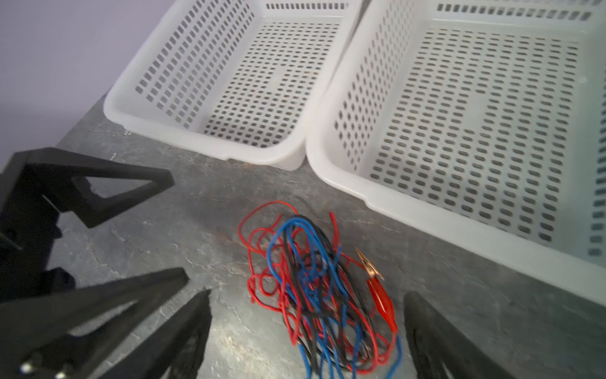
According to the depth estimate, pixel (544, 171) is 21 centimeters from the camera.
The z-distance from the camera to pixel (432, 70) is 28 centimeters.
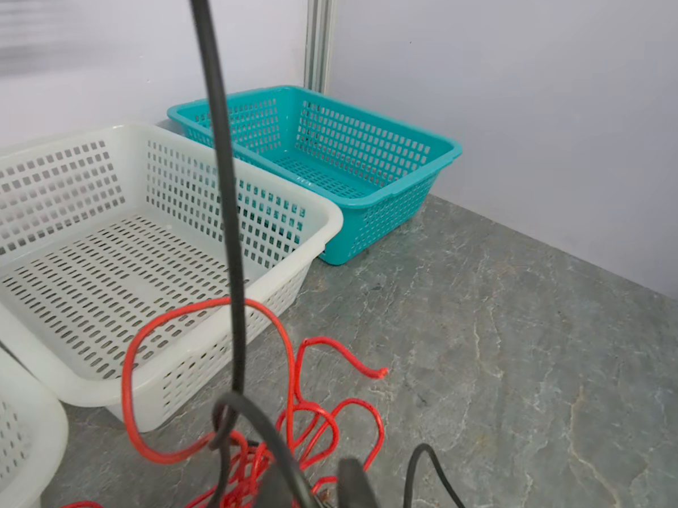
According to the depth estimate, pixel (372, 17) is 68 centimeters from the camera.
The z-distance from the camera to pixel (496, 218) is 67 centimeters.
